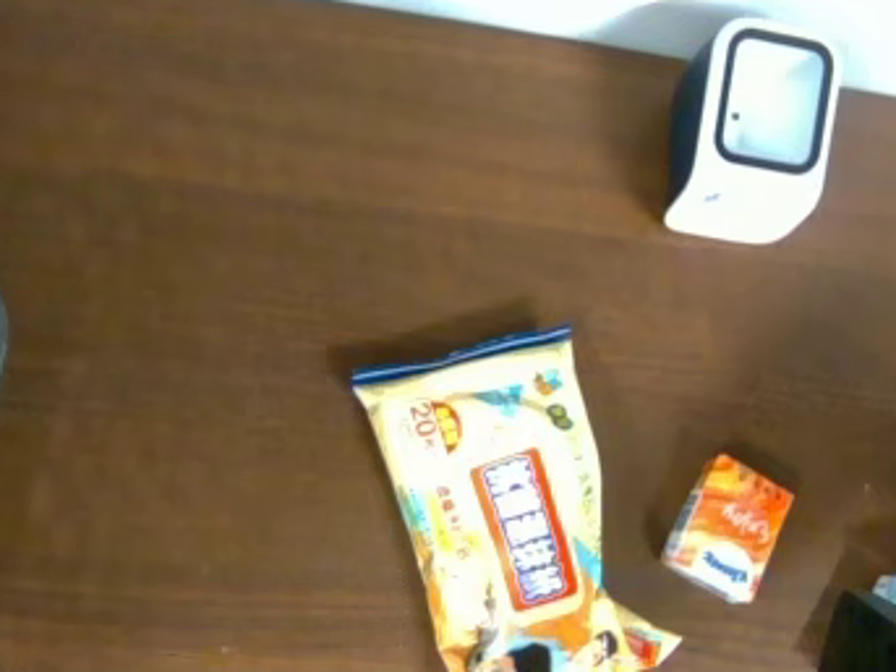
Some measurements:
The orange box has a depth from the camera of twenty inches.
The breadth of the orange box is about two inches.
